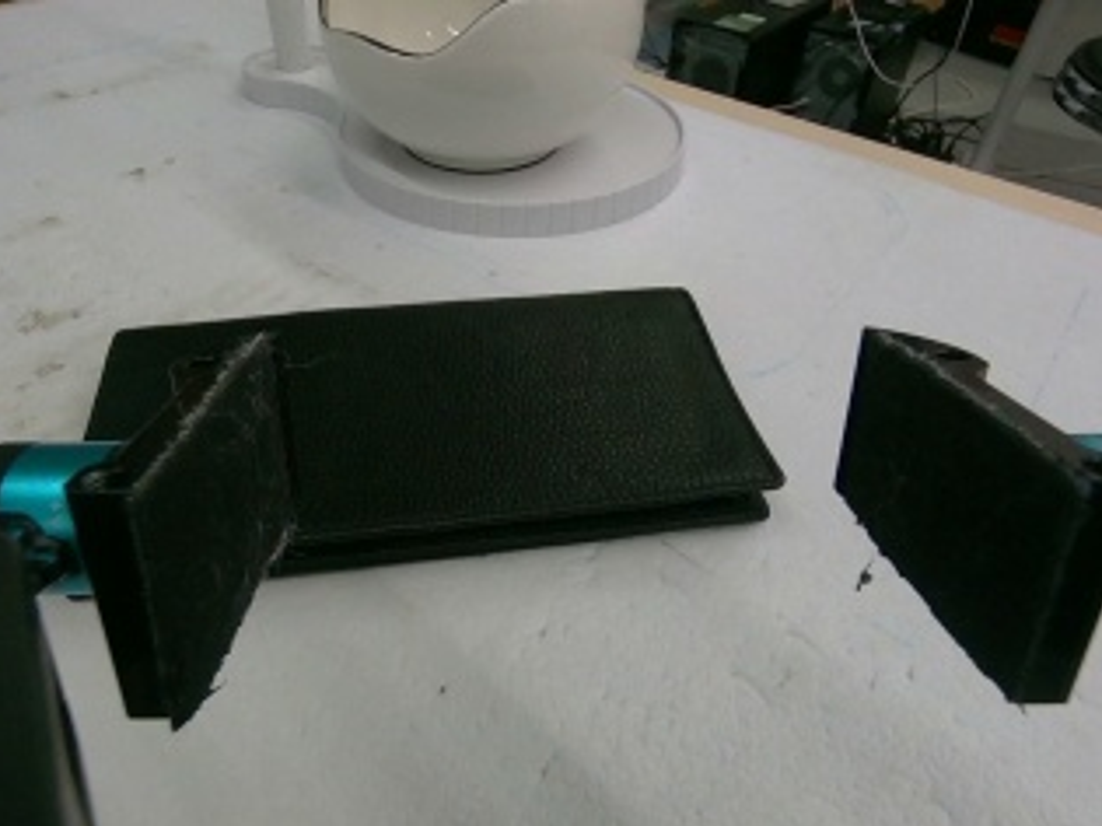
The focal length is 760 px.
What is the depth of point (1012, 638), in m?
0.08
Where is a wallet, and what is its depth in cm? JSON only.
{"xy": [505, 425], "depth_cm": 21.1}
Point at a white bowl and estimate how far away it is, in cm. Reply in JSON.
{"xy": [484, 78], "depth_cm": 27.7}
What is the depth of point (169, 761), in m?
0.16
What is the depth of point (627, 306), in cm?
25.1
